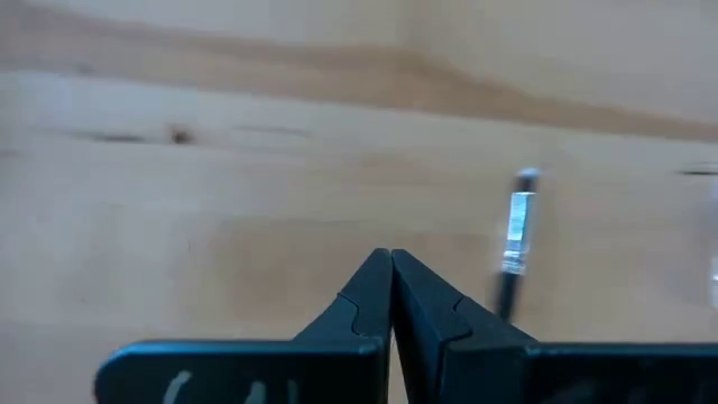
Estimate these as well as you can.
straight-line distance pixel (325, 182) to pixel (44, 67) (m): 0.11
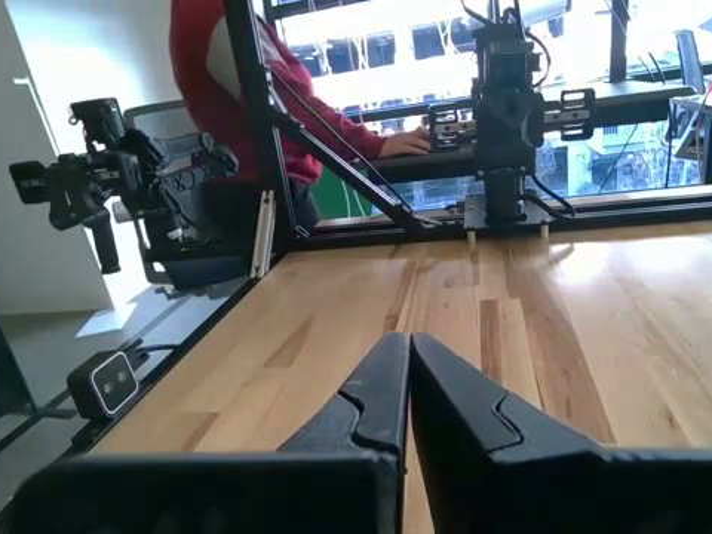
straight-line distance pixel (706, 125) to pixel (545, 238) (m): 2.18
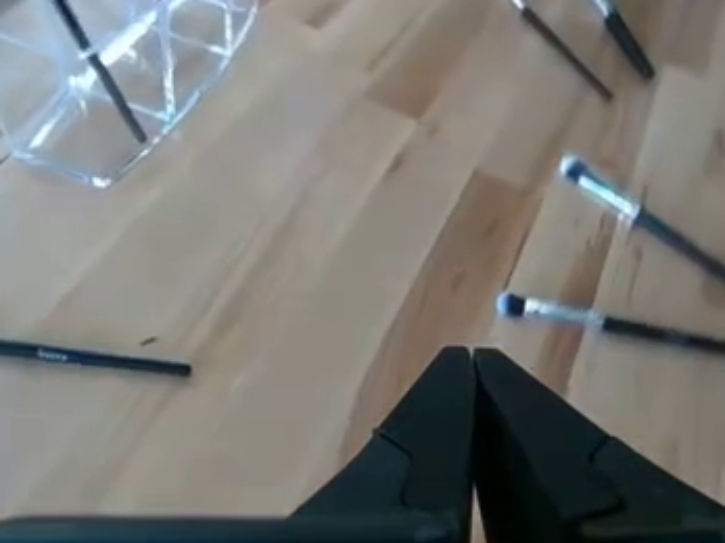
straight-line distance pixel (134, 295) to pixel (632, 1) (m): 0.46
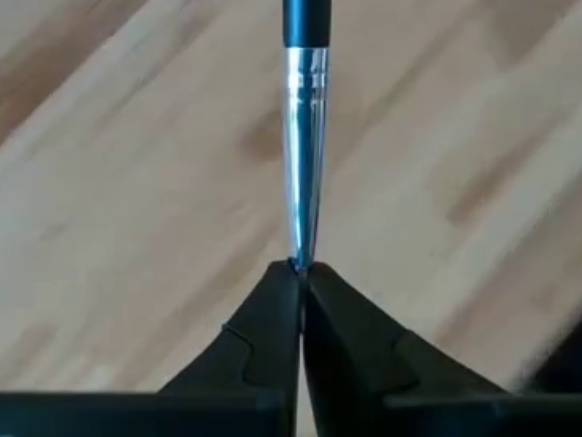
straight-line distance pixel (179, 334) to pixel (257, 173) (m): 0.07
